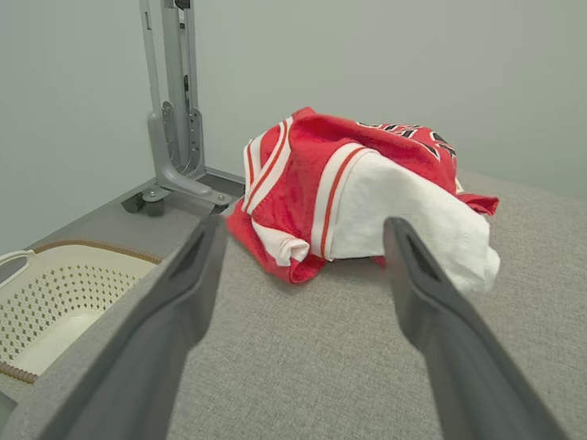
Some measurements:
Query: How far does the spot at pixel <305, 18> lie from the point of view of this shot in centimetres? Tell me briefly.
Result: The camera is 78 cm from the spot at pixel <305, 18>.
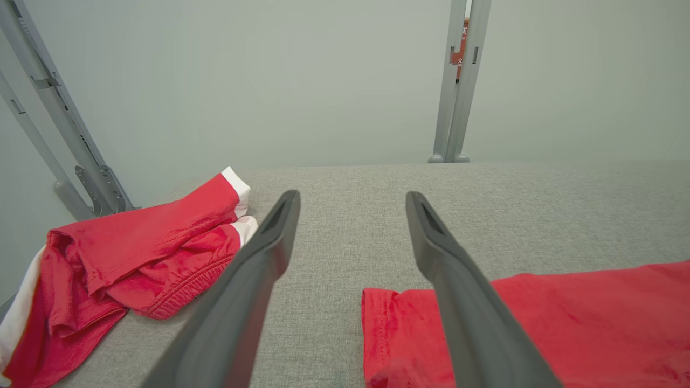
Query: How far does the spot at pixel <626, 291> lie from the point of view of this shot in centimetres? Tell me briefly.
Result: The camera is 18 cm from the spot at pixel <626, 291>.
